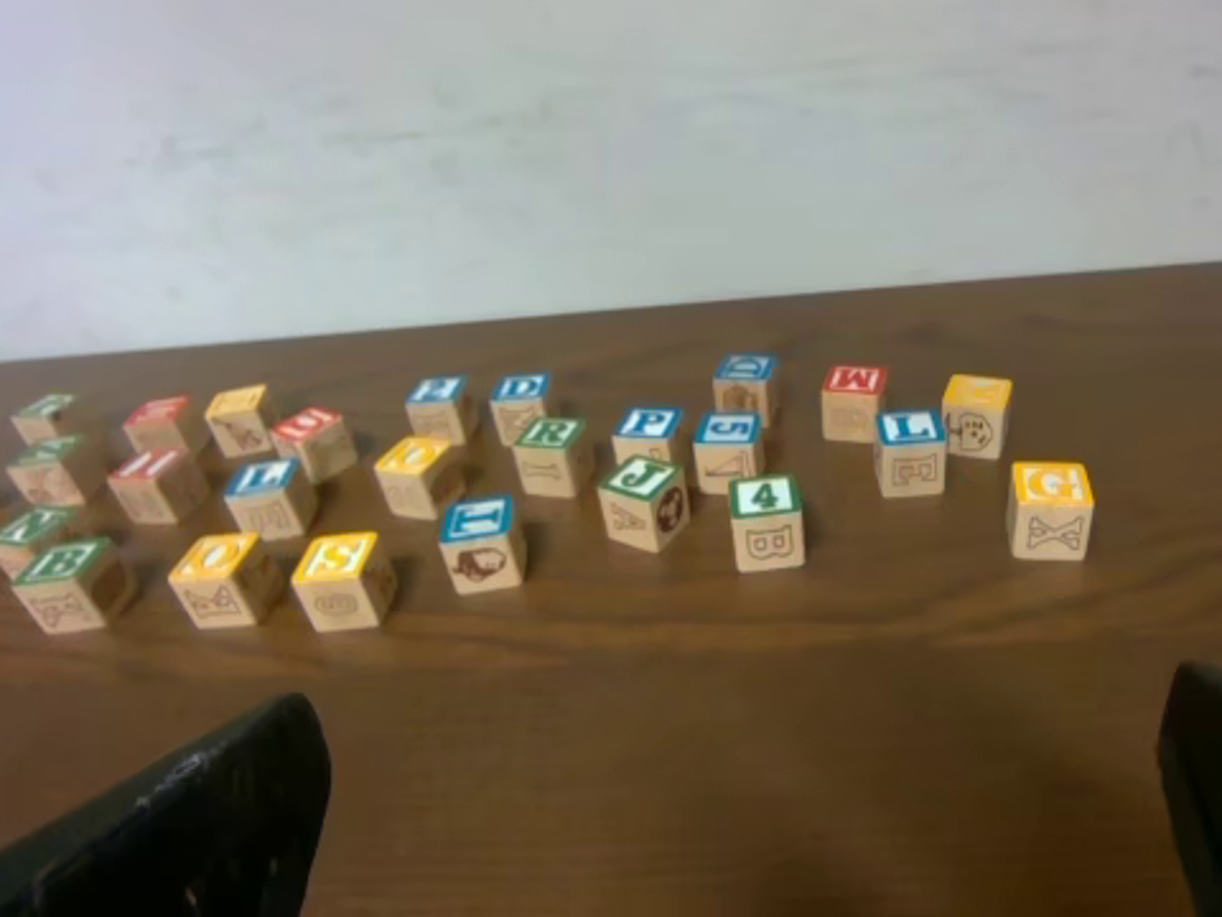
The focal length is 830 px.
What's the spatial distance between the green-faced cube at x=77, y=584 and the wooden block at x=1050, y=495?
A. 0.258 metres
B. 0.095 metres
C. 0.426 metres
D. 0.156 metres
C
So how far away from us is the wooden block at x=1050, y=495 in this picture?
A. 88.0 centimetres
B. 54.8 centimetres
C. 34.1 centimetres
C
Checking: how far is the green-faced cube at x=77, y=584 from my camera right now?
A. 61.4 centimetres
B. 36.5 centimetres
B
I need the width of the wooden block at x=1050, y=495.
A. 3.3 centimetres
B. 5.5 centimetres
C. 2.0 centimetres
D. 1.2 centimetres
A
